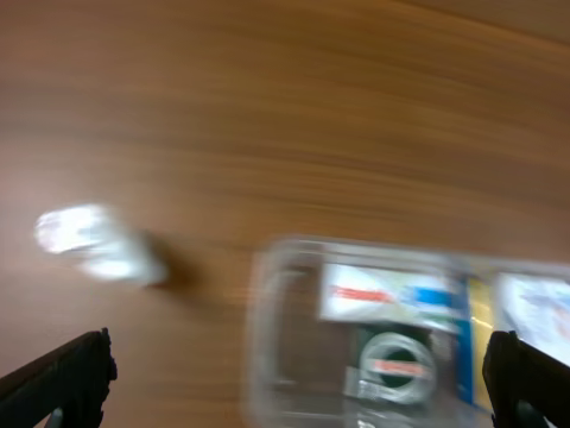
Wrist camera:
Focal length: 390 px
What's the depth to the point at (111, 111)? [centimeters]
38.4 cm
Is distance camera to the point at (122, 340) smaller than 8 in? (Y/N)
N
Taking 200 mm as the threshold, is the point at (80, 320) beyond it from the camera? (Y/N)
Y
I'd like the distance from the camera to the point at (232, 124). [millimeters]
399 mm
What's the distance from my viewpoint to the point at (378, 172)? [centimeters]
40.9 cm
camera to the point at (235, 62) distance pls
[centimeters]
41.7 cm
